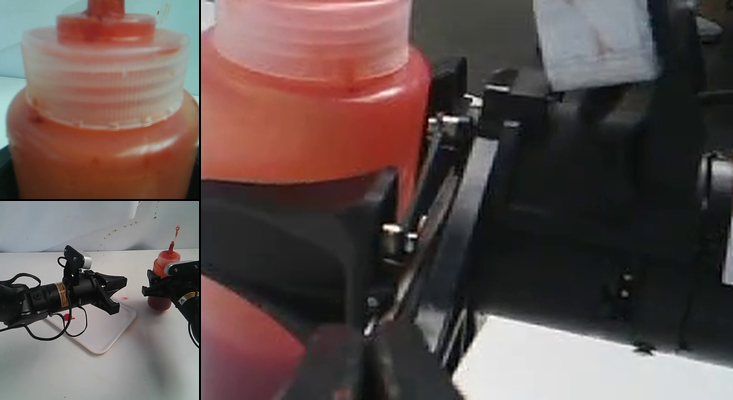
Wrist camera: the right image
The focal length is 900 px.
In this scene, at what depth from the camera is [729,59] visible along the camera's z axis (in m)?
3.829

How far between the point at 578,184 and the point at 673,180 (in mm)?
21

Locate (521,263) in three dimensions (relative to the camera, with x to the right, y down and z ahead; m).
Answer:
(0.013, 0.016, 0.225)

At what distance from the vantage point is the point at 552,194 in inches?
8.63

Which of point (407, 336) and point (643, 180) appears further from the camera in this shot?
point (643, 180)

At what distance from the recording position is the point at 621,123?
0.214 meters

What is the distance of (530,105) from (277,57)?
6.3 centimetres

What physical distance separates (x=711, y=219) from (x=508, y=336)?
0.219m

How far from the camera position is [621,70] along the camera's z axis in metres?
0.209

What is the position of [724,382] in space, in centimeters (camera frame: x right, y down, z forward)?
(11.5, 8.3, 43.0)

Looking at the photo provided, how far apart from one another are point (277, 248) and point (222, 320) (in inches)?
2.61

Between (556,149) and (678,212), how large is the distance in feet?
0.102

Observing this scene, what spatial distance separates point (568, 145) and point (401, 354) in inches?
4.53

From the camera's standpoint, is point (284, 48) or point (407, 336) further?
point (284, 48)

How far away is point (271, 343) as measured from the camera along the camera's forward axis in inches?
10.21

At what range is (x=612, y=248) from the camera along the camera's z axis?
0.718ft

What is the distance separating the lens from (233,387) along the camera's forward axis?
0.273 meters

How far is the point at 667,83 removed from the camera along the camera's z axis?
8.10 inches

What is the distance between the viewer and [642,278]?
219 millimetres

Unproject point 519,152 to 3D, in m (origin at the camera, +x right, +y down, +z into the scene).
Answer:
(0.013, -0.011, 0.223)
